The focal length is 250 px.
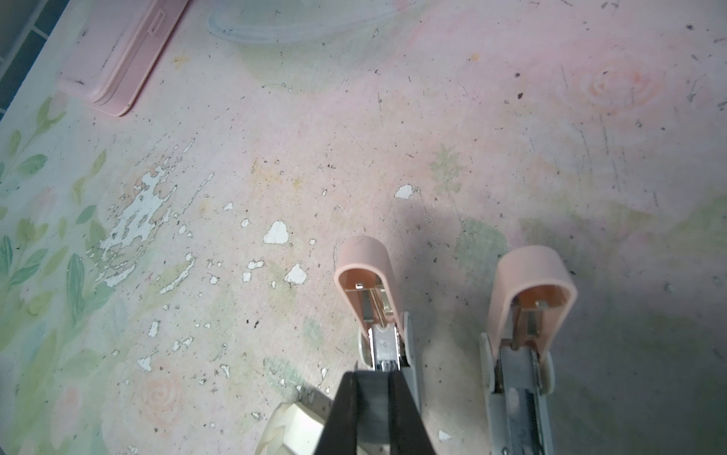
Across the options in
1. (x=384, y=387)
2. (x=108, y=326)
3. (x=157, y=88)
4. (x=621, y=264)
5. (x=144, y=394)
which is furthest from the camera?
(x=157, y=88)

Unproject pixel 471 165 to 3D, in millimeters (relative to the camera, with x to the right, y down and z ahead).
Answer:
(67, -44, 169)

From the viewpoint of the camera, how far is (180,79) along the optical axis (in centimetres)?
26.5

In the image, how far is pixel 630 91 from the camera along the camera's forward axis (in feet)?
0.51

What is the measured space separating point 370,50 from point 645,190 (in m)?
0.20

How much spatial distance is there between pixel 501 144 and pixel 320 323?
163 mm

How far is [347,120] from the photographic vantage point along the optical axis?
202mm

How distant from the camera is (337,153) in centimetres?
19.7

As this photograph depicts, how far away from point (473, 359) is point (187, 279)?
219 mm

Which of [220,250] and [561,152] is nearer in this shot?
[561,152]

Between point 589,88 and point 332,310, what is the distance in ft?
0.69

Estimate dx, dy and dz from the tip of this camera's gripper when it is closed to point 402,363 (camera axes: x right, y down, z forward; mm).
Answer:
(19, 14, 46)

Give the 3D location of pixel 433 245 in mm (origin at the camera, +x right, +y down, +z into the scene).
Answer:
(41, 5, 164)

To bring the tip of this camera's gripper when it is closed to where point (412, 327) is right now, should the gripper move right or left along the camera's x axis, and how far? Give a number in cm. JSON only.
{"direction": "right", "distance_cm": 2.7}

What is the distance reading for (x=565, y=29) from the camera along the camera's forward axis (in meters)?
0.17

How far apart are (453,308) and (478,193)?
70 mm

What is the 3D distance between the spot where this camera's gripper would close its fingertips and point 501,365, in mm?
72

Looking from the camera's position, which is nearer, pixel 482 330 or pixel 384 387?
pixel 384 387

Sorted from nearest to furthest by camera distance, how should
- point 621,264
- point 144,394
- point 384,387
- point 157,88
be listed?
point 384,387, point 621,264, point 144,394, point 157,88

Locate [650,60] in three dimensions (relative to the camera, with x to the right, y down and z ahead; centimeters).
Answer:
(17.0, -10.1, 15.5)

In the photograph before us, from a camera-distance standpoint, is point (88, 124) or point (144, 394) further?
point (88, 124)

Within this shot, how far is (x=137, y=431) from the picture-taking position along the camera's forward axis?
7.50 inches

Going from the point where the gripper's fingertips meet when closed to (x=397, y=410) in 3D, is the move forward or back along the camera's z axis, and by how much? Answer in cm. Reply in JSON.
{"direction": "back", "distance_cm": 1.9}

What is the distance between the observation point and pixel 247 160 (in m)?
0.22

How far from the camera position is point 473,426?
140 millimetres

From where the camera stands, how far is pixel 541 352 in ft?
0.39

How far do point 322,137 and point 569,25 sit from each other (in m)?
0.18
